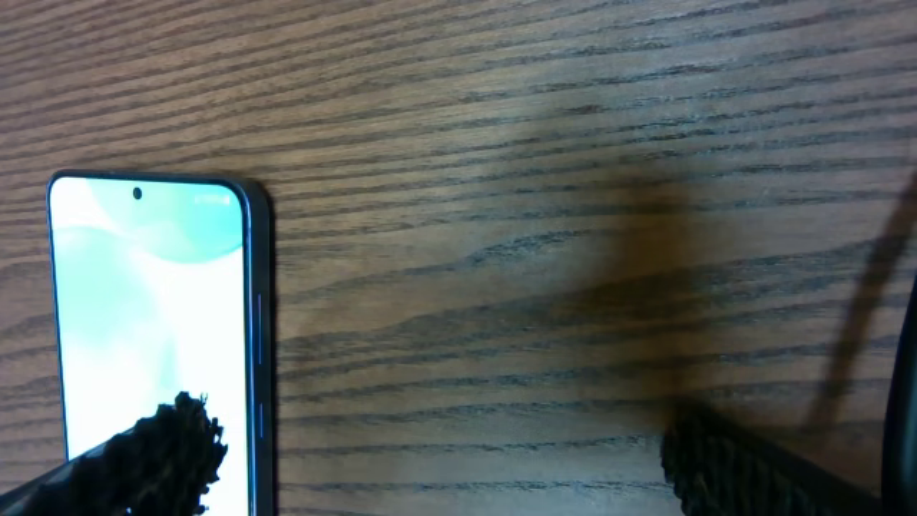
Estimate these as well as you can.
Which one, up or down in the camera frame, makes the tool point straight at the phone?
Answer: Shift up.
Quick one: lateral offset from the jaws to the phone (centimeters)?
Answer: About 7.9 centimetres left, I think.
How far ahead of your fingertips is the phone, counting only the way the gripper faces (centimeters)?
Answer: 4.3 centimetres along the approach axis.
